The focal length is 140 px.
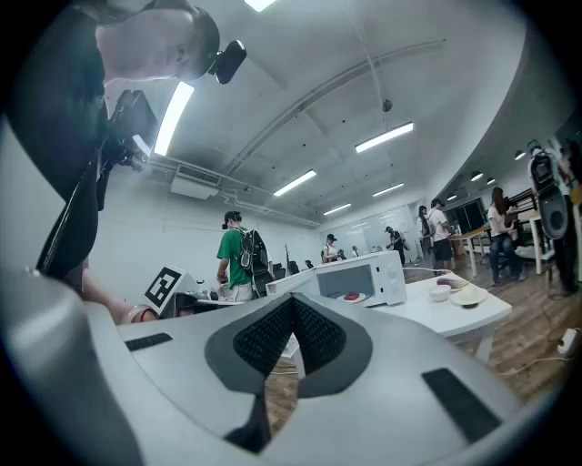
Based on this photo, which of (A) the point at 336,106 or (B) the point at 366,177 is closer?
(A) the point at 336,106

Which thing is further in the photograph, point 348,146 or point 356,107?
point 348,146

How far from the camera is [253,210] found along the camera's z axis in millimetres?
4276

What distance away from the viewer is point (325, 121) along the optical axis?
2.399 metres

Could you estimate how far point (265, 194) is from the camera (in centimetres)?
438.9

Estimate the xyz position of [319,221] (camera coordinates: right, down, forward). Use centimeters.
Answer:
(125.8, -31.7, 666.0)

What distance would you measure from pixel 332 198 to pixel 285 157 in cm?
354.2

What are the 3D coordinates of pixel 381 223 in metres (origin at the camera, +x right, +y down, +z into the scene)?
(3.683, -0.194, 5.220)

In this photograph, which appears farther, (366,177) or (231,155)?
(366,177)

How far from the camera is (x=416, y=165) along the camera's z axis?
3792 mm

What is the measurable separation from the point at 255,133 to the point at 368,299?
2897 millimetres

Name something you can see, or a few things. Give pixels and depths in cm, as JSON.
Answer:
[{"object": "microwave", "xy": [364, 278], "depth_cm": 79.8}]

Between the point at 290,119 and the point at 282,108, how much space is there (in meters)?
0.262

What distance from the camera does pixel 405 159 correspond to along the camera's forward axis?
3627mm

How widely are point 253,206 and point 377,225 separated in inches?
195.21

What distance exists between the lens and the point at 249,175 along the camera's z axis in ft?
11.980

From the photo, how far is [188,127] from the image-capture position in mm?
1691

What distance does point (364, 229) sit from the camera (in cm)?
552.8
